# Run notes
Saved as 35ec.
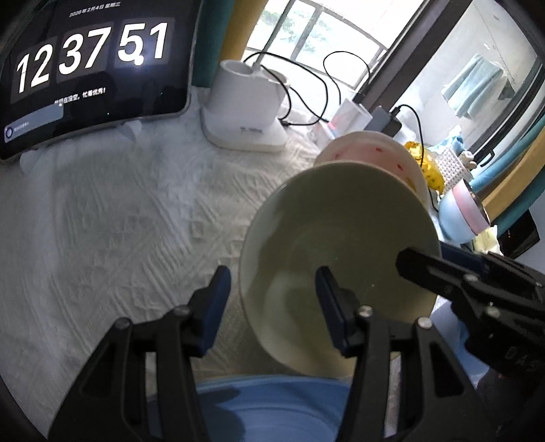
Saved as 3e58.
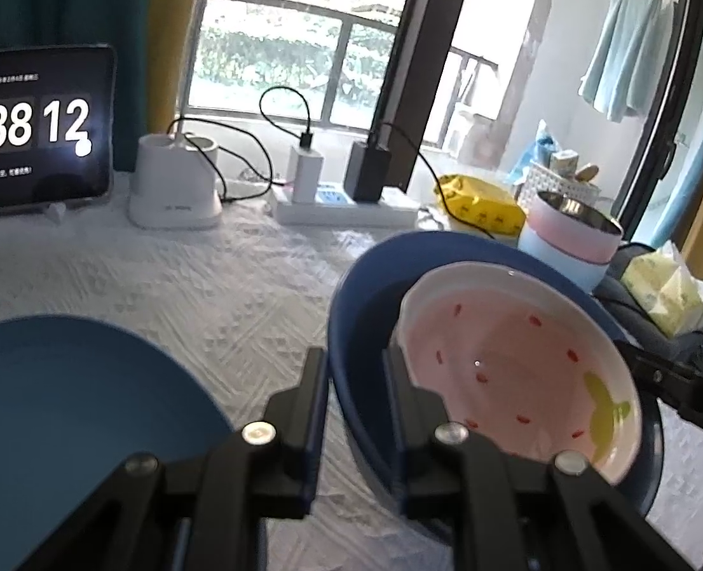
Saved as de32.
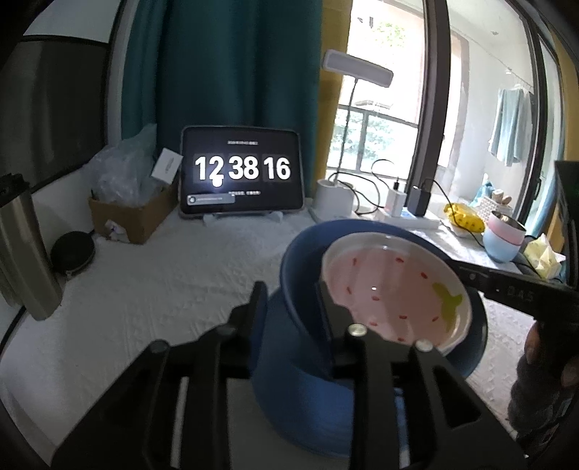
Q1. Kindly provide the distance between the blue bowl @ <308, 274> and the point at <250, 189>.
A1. approx 0.28 metres

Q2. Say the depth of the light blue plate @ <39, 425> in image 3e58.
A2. Approximately 0.15 metres.

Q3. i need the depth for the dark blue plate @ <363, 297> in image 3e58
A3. It's about 0.15 metres away.

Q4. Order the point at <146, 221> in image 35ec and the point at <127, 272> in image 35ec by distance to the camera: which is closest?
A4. the point at <127, 272> in image 35ec

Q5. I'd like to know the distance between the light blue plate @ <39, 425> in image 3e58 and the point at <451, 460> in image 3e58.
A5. roughly 0.21 metres

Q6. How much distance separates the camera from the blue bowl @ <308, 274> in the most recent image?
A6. It's roughly 0.17 metres from the lens.

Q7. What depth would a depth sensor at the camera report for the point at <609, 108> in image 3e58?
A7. 1.35 metres, roughly.

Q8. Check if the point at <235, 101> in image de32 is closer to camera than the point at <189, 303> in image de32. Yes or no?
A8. no

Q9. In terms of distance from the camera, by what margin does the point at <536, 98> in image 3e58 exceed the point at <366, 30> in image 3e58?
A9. The point at <536, 98> in image 3e58 is farther by 0.28 metres.

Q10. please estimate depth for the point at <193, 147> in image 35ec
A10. Its depth is about 0.19 metres.

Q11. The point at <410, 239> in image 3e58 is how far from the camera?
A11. 0.18 metres, roughly.

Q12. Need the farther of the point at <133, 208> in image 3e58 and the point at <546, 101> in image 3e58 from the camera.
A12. I think the point at <546, 101> in image 3e58.

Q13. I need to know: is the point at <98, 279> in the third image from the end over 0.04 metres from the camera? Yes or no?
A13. yes

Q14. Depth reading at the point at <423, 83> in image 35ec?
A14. 1.40 metres.

